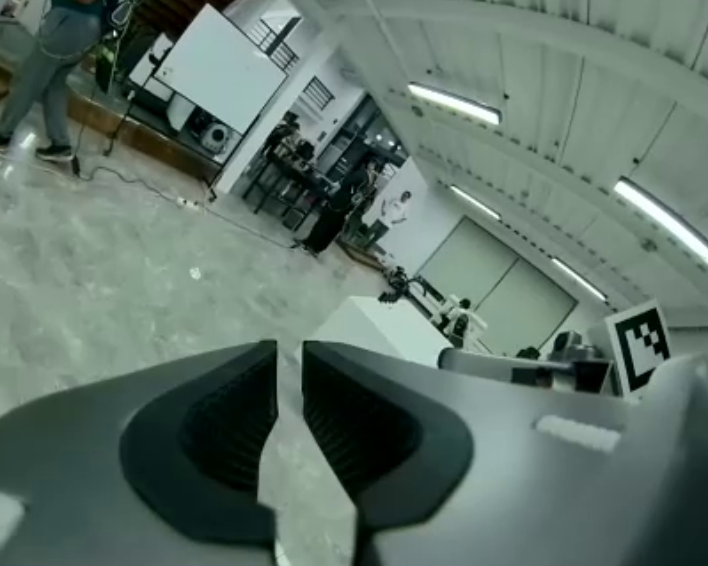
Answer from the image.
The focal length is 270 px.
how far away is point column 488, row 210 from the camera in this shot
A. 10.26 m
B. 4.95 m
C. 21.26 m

B

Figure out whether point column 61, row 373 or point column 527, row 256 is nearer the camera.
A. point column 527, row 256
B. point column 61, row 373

B

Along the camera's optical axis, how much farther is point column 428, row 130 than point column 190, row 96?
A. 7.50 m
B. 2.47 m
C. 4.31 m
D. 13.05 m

B

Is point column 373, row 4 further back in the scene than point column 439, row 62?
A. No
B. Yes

A

